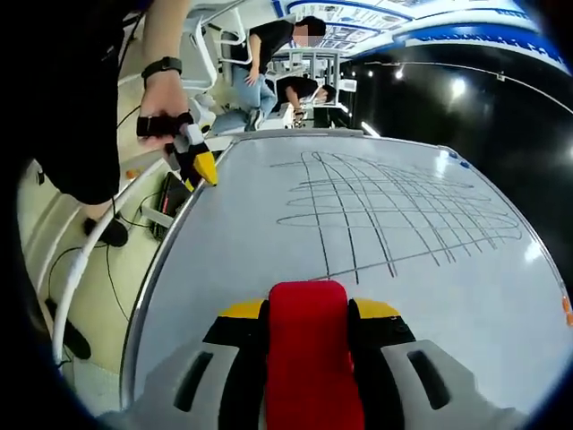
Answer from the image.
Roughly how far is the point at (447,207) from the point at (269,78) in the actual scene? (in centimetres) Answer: About 219.8 cm.
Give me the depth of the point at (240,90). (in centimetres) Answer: About 112.4 cm.
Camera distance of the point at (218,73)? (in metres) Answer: About 1.049 m.
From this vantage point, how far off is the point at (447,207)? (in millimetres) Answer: About 216 mm.
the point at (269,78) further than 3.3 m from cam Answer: No.
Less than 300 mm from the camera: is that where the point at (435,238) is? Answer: Yes.
